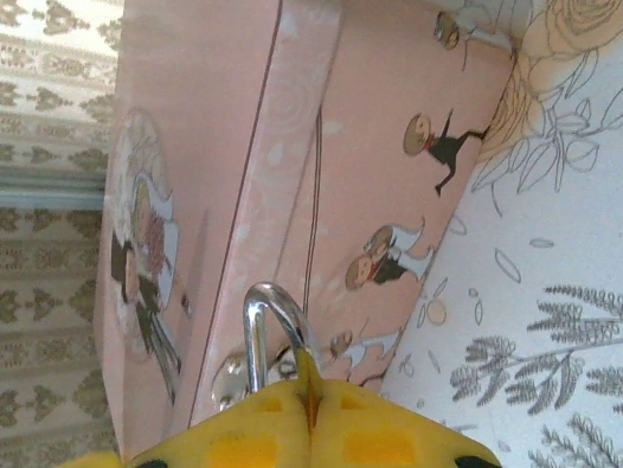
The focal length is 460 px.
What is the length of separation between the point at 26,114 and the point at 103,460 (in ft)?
1.660

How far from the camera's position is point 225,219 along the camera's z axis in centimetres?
12.6

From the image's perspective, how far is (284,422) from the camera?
7.4 centimetres

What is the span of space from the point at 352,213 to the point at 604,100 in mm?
76

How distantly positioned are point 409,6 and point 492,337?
0.350 feet

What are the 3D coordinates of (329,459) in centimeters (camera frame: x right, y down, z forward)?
(0.3, 3.1, 6.4)

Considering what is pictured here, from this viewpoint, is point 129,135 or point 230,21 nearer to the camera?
point 230,21

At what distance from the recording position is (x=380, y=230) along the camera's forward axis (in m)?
0.150

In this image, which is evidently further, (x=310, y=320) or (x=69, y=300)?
(x=69, y=300)

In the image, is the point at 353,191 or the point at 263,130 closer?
the point at 263,130

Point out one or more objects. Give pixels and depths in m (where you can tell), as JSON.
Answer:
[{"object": "pink box", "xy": [384, 124], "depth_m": 0.129}, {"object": "padlock", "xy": [275, 324]}]

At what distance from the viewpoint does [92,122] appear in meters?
0.616

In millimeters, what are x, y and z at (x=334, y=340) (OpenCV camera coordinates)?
(8, 38, 165)

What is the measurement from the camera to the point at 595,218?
0.128 metres

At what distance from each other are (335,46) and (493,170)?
2.99 inches

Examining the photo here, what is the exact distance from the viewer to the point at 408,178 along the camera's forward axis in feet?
0.478

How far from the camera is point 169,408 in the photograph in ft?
0.560

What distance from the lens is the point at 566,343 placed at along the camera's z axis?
0.135m
